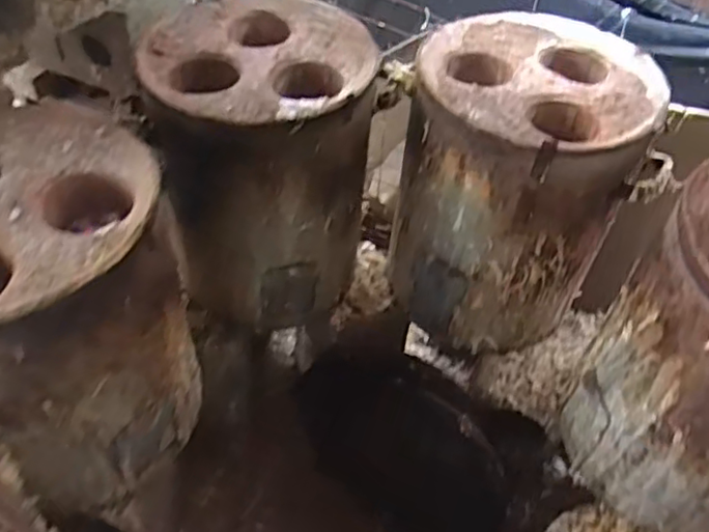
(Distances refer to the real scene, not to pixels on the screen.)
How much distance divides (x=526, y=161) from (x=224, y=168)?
42.7cm

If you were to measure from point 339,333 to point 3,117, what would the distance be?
682 millimetres

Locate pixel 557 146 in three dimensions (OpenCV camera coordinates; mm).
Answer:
(269, -159, 891)

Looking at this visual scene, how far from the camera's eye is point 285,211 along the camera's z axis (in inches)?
40.14

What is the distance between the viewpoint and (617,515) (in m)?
1.038

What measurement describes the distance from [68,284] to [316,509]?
0.821m

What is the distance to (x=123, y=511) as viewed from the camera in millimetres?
1004

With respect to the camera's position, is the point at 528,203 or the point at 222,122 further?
the point at 528,203

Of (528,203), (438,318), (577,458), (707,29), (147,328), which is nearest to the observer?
(147,328)

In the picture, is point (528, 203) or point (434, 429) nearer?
point (528, 203)

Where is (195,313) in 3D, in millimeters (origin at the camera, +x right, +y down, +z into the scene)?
(-299, 90, 1216)

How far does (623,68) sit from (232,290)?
29.16 inches

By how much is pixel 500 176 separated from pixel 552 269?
0.213 m

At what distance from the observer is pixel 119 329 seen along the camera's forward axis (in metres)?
0.775

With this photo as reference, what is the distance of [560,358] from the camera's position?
1234 mm

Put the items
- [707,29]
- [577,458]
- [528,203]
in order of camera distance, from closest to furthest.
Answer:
[528,203] < [577,458] < [707,29]

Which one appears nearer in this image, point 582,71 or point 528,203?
point 528,203

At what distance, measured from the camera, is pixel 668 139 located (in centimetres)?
106.4

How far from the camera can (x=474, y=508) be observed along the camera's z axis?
1.302 meters

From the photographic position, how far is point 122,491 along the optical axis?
3.166ft

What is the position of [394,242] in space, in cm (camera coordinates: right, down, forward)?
(7.6, -4.5, 126.5)

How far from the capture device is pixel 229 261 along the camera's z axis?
1.115 metres

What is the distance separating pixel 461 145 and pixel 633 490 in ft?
1.895
